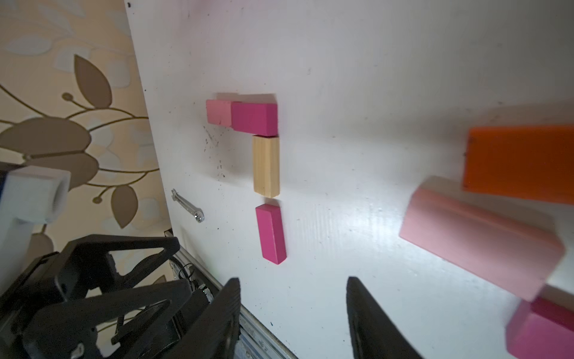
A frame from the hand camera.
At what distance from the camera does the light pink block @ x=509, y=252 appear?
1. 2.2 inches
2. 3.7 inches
2
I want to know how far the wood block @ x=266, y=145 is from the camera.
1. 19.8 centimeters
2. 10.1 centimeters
1
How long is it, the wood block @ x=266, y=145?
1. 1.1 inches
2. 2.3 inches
2
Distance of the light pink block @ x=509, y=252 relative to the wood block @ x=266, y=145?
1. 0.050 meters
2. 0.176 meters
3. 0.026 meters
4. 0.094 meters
2
